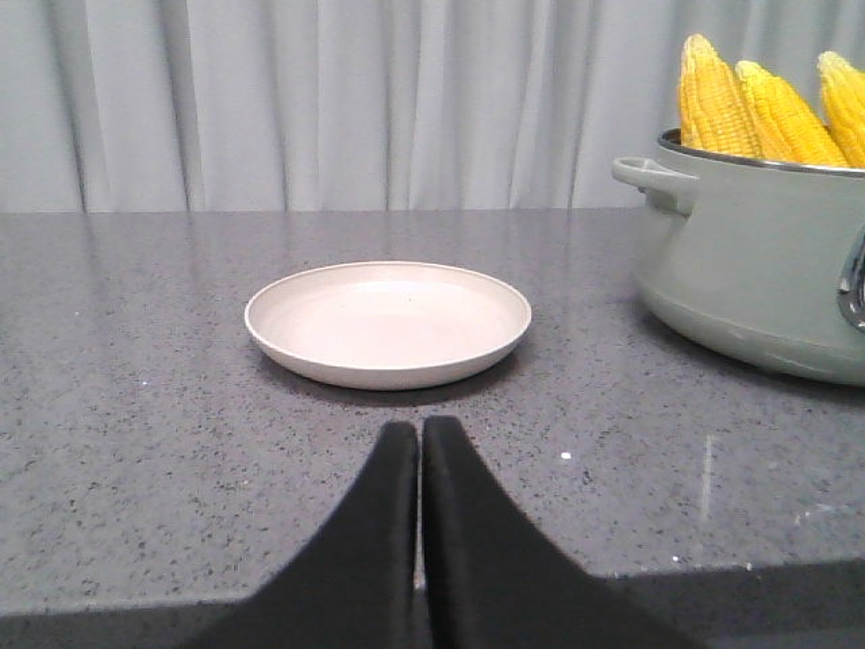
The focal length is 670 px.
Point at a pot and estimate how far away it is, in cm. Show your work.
Position in the image: (752, 244)
Edges: (722, 351), (762, 161)
Size in the image = sqrt((762 - 722)**2 + (351 - 161)**2) = 194 px
Real size ~ 12.0 cm
Distance = focal length * real size / size in the image = 670 * 12.0 / 194 = 41.4 cm
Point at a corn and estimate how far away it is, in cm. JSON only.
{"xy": [717, 118], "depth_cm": 45.6}
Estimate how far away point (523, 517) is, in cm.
8.5
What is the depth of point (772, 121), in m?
0.514
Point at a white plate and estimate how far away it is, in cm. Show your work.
Position in the image: (371, 325)
Edges: (246, 325), (527, 325)
Size in the image = 527 - 246 = 281 px
Real size ~ 18.5 cm
Distance = focal length * real size / size in the image = 670 * 18.5 / 281 = 44.1 cm
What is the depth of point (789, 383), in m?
0.421
